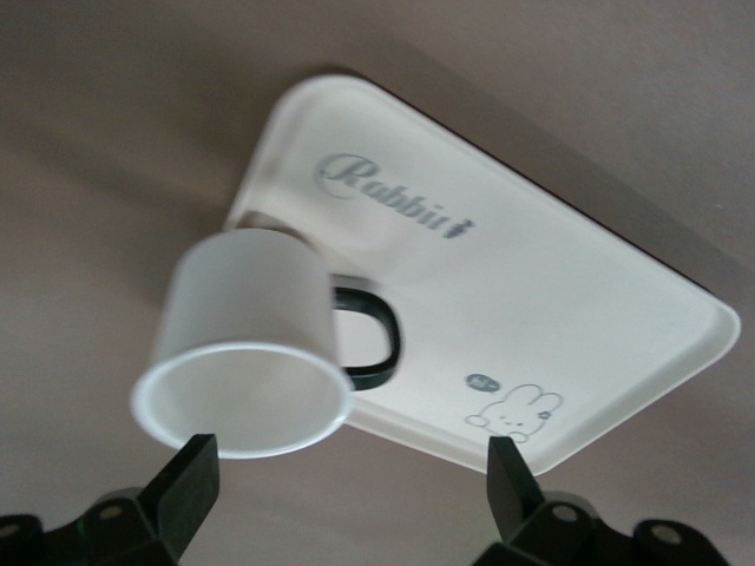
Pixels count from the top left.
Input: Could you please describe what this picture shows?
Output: A white mug with a dark handle lies partly over a white tray decorated with lettering and a rabbit drawing, with two black gripper fingers at the bottom of the view.
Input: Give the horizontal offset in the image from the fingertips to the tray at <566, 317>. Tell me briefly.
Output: About 12.8 cm to the right, I think.
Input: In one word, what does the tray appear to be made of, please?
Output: Plastic
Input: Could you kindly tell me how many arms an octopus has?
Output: An octopus has eight arms.
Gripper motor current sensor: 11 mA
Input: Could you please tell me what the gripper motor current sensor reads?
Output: The gripper motor current sensor reads 11 mA.
